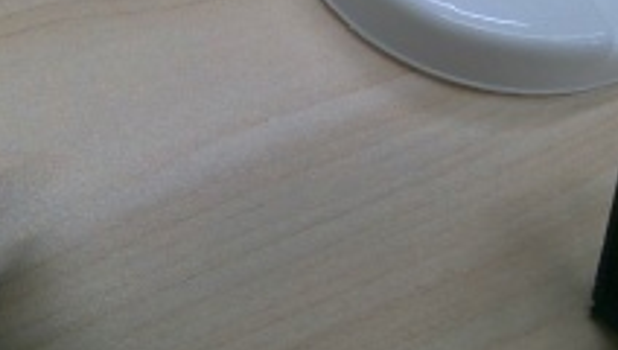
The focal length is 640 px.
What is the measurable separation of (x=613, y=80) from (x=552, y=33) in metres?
0.02

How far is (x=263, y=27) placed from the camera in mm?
118

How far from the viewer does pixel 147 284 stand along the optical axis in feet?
0.32

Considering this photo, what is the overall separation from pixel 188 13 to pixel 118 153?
32mm

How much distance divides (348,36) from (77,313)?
0.224 feet

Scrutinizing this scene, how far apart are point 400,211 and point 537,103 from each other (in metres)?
0.03

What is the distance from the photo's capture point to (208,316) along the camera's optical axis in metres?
0.10

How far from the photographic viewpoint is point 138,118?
108 millimetres

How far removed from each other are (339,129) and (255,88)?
1.7 cm

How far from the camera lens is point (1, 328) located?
0.09m

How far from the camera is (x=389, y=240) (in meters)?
0.10

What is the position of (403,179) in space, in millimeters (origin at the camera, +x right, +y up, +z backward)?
(15, -1, -108)

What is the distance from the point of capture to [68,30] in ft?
0.37

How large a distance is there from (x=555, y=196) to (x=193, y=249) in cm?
6.0

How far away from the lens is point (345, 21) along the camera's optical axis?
0.394 ft

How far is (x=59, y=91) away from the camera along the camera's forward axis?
108mm

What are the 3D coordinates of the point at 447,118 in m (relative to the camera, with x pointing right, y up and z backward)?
(0.024, 0.010, -0.114)

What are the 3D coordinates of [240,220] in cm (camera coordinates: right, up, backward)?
(-1.1, -0.7, -10.2)
